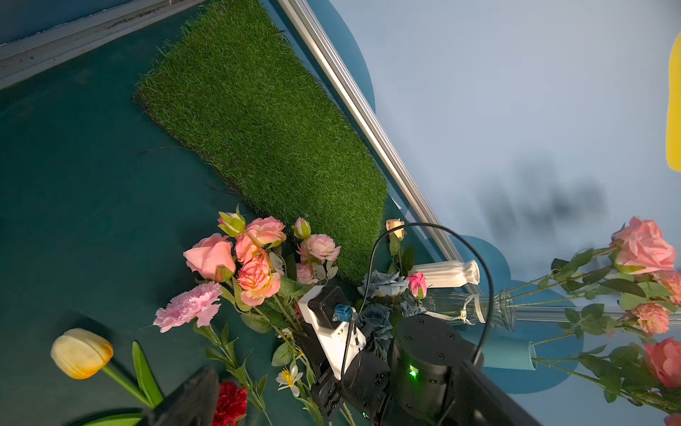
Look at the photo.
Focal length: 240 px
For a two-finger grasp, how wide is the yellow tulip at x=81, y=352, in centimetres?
4.4 centimetres
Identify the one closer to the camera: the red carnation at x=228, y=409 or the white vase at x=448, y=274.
The red carnation
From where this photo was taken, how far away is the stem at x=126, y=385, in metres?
0.247 metres
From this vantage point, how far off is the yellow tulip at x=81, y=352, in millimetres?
217 millimetres
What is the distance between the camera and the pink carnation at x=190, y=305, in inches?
9.9 inches
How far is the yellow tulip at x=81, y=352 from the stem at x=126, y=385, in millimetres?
57 millimetres
